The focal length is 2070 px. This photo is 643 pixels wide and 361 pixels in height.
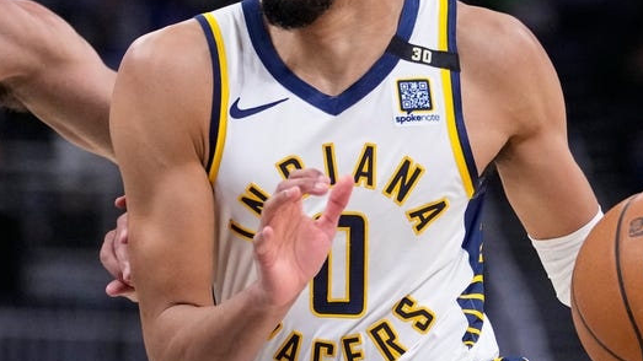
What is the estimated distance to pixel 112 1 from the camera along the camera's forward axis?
67.7 ft

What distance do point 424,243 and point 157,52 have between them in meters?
0.83

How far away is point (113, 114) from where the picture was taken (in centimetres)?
524

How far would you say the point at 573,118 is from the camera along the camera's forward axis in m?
21.2

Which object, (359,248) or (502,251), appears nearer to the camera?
(359,248)

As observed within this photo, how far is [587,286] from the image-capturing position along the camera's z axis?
5.40m

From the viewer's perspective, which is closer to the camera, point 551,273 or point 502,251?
point 551,273

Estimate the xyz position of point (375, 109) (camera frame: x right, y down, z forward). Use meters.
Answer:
(0.14, -0.18, 5.29)

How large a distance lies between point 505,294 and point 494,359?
12281mm

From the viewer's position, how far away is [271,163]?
5.20 meters

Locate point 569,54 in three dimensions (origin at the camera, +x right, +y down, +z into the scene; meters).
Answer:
(2.62, -1.34, 22.21)

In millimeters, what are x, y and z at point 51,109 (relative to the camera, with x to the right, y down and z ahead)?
(-794, -207, 6057)

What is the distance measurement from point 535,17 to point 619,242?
1665 centimetres

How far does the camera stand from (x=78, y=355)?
17.1m

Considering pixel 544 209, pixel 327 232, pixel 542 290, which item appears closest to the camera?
pixel 327 232

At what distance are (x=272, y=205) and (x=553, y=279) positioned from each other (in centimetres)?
157

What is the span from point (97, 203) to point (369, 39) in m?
13.4

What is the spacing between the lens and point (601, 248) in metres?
5.38

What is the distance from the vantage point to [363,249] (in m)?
5.25

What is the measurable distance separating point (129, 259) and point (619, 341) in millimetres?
1262

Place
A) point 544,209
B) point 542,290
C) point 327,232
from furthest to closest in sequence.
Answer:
point 542,290 > point 544,209 > point 327,232

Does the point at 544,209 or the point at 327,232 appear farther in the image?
the point at 544,209

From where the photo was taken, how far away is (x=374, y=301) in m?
5.25
